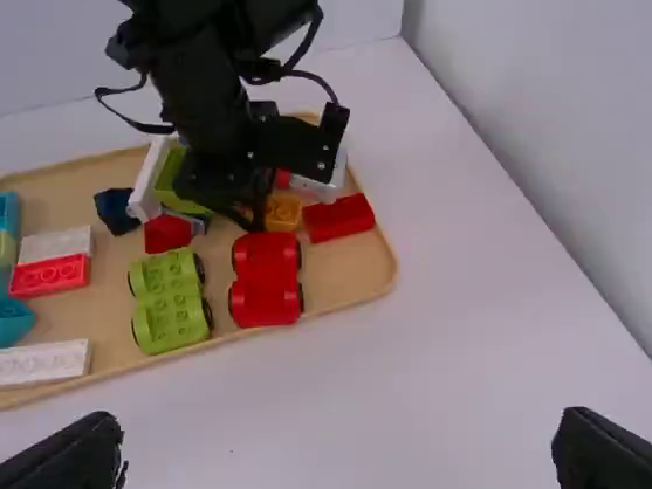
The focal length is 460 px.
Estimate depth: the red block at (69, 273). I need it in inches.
Depth: 16.2 inches.
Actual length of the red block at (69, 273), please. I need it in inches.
Somewhere around 2.8 inches.
